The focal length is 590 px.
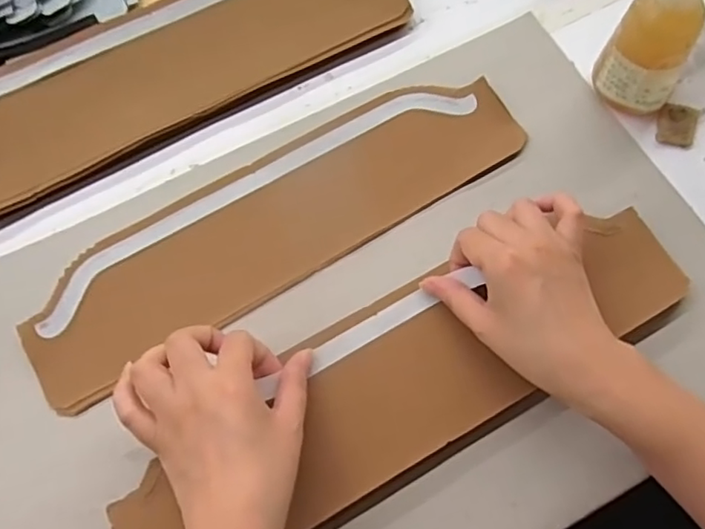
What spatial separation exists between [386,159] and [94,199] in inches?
9.49

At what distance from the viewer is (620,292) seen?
1.357ft

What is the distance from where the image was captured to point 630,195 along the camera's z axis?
1.494 ft

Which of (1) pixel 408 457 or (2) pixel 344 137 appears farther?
(2) pixel 344 137

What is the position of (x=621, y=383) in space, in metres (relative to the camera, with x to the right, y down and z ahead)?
(0.157, 0.069, 0.341)

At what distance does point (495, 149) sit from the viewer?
479 millimetres

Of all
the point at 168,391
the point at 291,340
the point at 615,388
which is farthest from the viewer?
the point at 291,340

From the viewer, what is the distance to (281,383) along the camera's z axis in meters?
0.395

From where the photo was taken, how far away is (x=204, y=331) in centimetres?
40.5

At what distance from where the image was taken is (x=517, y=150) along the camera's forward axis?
476 mm

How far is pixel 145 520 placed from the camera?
0.400 metres

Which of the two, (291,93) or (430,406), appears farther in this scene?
(291,93)

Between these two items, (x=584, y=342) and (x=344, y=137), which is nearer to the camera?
(x=584, y=342)

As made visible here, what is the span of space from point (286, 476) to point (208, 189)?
0.798 ft

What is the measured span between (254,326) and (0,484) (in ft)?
0.651

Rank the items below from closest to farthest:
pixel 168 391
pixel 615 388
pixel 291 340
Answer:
1. pixel 615 388
2. pixel 168 391
3. pixel 291 340

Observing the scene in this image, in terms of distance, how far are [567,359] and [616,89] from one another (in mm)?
241

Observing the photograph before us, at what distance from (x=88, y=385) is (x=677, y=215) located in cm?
45.9

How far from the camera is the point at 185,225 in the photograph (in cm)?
48.0

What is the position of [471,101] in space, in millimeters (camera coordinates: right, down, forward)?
(101, -138, 488)

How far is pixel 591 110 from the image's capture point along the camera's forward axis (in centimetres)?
48.4

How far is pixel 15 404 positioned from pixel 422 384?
0.948 feet

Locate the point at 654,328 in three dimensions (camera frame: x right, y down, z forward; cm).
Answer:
(21.4, 4.5, 41.2)
